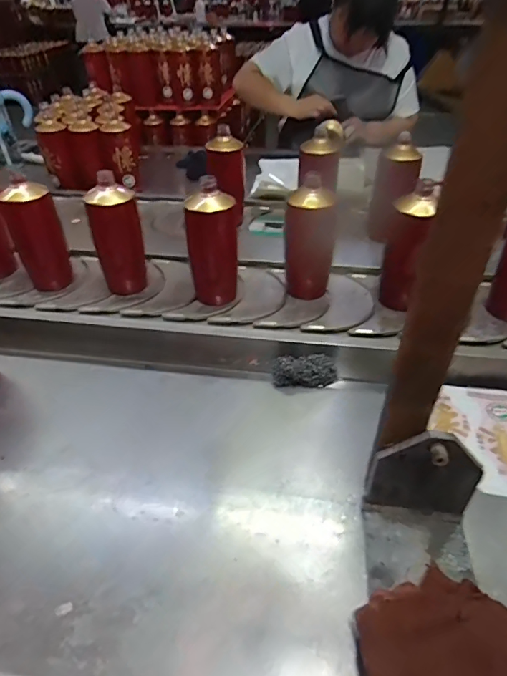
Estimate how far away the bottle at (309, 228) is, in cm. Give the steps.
Edge pixels: (309, 172), (309, 300)
Actual span ≈ 21.3 cm
Span in pixels = 300 - 172 = 128 px
Focal length ≈ 430 px
Distance = focal length · actual span / span in pixels = 430 · 21.3 / 128 = 71.6 cm
